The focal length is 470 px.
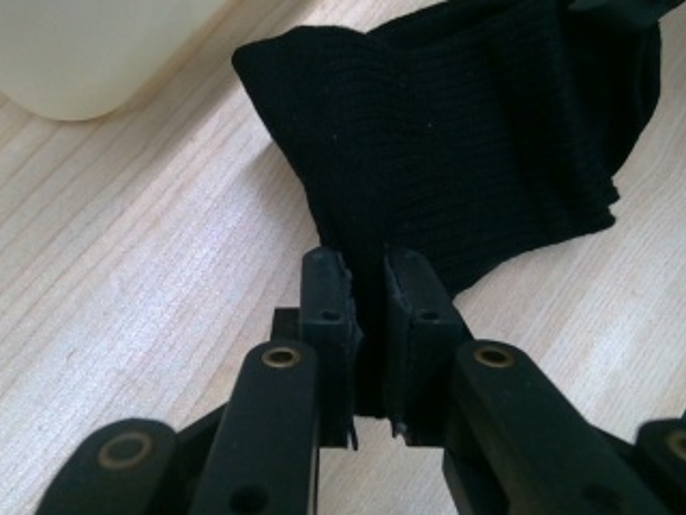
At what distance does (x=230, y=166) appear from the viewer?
0.516 ft

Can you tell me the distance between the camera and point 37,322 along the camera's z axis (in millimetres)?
139

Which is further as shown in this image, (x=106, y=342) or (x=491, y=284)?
(x=491, y=284)

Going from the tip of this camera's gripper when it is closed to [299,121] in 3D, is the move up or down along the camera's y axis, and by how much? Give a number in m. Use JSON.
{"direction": "up", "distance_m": 0.039}

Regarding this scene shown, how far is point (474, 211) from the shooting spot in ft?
0.474

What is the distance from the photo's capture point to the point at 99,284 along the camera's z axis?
0.472ft

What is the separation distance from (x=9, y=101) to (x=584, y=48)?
18.5cm

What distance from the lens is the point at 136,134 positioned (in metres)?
0.153

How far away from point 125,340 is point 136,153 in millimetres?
62

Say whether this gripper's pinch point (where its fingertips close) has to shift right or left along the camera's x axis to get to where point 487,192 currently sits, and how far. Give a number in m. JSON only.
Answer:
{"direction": "right", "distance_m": 0.043}

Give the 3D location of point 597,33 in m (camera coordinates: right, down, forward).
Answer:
(0.074, -0.066, 0.141)

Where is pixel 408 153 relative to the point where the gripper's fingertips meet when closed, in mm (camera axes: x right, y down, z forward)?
(15, -35, 12)

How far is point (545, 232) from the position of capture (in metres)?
0.162

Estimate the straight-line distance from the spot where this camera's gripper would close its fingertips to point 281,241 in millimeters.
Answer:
50

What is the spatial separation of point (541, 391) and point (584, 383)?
12.0cm

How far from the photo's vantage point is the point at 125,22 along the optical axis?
12.1 cm

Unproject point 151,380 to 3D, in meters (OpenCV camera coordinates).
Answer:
(-0.060, 0.039, 0.142)

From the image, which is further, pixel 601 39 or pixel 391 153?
pixel 601 39

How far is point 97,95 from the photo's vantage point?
137mm

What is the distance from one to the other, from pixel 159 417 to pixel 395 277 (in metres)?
0.096

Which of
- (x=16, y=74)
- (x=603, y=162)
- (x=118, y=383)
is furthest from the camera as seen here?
(x=603, y=162)

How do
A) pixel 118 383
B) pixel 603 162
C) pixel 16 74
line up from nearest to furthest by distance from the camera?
pixel 16 74, pixel 118 383, pixel 603 162

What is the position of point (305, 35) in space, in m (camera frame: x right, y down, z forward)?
(-0.009, -0.053, 0.110)

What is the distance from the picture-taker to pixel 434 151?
0.135 meters

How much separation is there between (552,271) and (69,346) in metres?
0.164

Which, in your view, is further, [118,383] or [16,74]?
[118,383]

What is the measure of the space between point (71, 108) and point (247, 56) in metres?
0.069
